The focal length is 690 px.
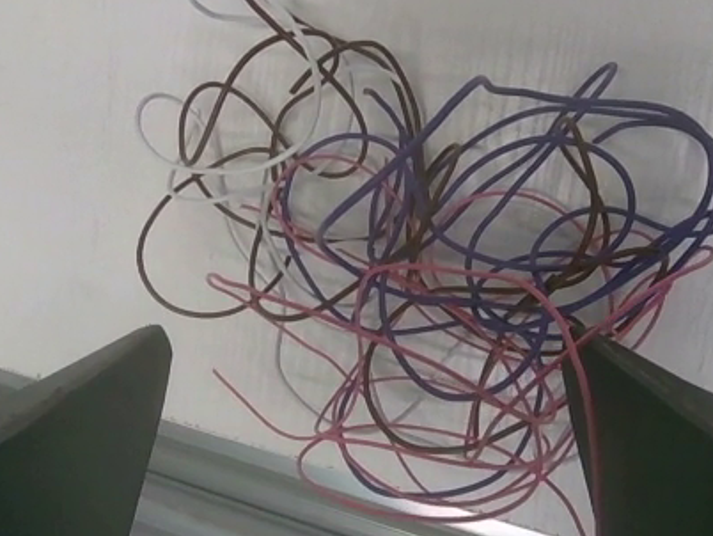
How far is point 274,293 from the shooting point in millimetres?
259

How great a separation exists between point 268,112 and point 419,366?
0.10 metres

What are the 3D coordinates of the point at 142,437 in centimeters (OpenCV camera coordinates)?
(-4.2, 3.3, 13.6)

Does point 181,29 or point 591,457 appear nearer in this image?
point 591,457

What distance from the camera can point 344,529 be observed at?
0.886 ft

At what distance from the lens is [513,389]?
9.10 inches

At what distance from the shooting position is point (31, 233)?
297 mm

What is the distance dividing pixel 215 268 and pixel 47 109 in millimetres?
100

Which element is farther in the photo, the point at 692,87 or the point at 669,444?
the point at 692,87

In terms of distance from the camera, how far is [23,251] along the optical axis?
11.81 inches

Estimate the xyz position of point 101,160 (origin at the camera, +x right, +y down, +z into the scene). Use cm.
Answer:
(-10.2, -4.3, 27.8)

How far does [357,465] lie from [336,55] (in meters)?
0.15

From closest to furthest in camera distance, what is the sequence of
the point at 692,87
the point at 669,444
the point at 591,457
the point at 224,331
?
the point at 669,444 < the point at 591,457 < the point at 692,87 < the point at 224,331

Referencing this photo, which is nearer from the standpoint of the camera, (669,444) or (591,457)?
(669,444)

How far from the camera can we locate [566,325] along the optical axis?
21.5 centimetres

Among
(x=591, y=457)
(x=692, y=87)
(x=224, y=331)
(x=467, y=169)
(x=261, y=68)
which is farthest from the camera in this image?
(x=224, y=331)

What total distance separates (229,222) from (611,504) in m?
0.18

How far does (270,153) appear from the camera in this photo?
249mm

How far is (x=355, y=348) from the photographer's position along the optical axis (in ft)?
0.82

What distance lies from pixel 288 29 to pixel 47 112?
11.4 centimetres

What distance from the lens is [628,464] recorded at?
0.368 feet

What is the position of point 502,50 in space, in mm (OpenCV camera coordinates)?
(46, -69, 218)

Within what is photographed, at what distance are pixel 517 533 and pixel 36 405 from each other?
7.58 inches
